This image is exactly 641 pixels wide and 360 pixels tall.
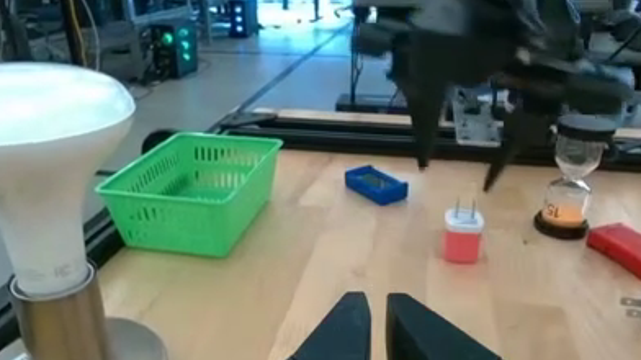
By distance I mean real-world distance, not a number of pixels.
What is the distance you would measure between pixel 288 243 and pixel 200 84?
12.135 ft

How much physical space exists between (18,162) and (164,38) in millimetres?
4116

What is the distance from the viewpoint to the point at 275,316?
35.5 centimetres

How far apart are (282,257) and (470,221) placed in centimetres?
15.2

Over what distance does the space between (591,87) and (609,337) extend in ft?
0.525

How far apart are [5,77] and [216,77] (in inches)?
161.47

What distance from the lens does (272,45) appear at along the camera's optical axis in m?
5.156

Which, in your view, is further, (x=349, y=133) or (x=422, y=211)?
(x=349, y=133)

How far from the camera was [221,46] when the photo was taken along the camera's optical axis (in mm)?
5218

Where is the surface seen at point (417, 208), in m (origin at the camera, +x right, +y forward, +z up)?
(0.094, 0.508, -0.028)

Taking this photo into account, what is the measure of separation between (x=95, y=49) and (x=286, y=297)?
12.412 ft

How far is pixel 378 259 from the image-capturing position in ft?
1.386

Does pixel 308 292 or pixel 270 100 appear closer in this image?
pixel 308 292

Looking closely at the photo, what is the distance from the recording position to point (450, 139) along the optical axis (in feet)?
2.100

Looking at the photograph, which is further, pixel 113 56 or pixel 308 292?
pixel 113 56

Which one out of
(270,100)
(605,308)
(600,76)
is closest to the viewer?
(600,76)

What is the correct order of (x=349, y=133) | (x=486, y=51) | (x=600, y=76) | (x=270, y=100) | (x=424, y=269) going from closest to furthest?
(x=486, y=51), (x=600, y=76), (x=424, y=269), (x=349, y=133), (x=270, y=100)

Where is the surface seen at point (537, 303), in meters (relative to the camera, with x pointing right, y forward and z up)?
(0.153, 0.366, -0.087)

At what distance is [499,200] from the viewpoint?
52.3 centimetres

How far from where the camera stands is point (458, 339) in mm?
81

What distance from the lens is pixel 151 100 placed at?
358.1cm

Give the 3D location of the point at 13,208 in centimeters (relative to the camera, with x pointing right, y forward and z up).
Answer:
(-12.5, 21.6, -1.2)

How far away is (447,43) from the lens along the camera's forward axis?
0.290 metres
